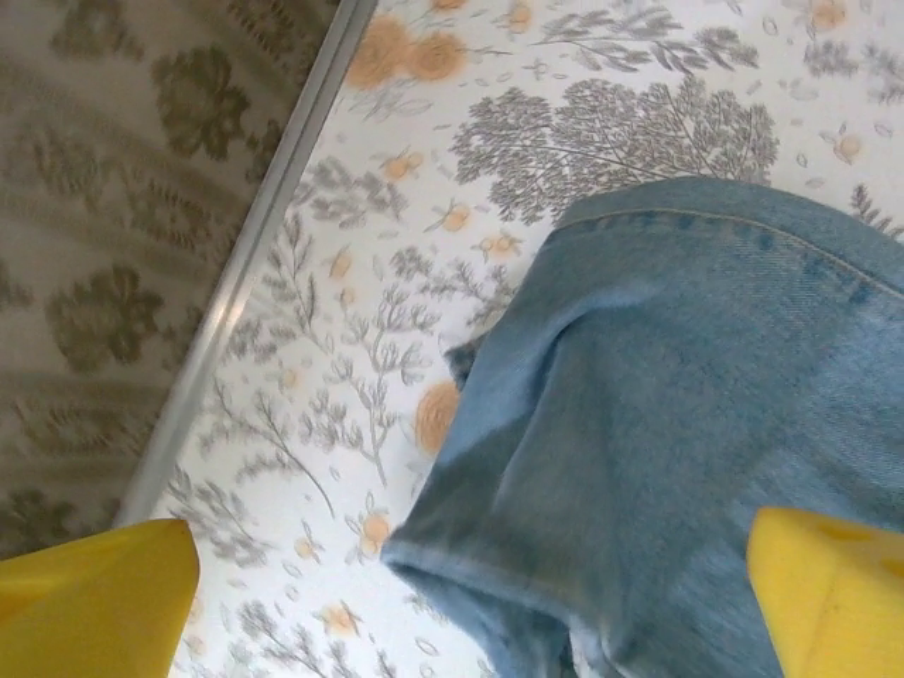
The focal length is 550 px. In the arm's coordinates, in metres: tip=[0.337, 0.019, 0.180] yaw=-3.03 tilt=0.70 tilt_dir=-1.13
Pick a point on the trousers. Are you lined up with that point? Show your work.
Trousers: pixel (706, 397)
Going straight down, the gripper lands at: (561, 485)
Offset right in the image ≈ 0.064 m
Offset up in the image ≈ 0.036 m
Image right, in the arm's axes = (cos(yaw), sin(yaw)) = (cos(-3.03), sin(-3.03)) = (-0.994, -0.111)
Image up, in the arm's axes = (-sin(yaw), cos(yaw)) = (0.111, -0.994)
Move = offset right · image right + offset up · image up = 0.064 · (-0.994, -0.111) + 0.036 · (0.111, -0.994) = (-0.060, -0.043) m
Goal = tip + move = (0.337, 0.019) + (-0.060, -0.043) = (0.277, -0.024) m
Distance to move = √((-0.060)² + (-0.043)²) = 0.074 m
Lined up (within 0.02 m)? 0.074 ≥ 0.02, so no
